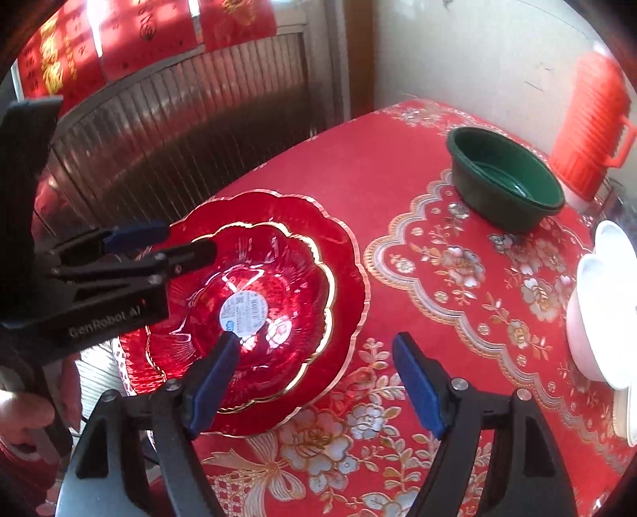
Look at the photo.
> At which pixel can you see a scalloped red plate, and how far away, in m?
(342, 254), 0.177m
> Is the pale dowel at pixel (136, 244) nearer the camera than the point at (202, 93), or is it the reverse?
Not found.
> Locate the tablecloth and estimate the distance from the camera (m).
(457, 278), 0.202m
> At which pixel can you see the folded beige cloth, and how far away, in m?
No folded beige cloth in view.
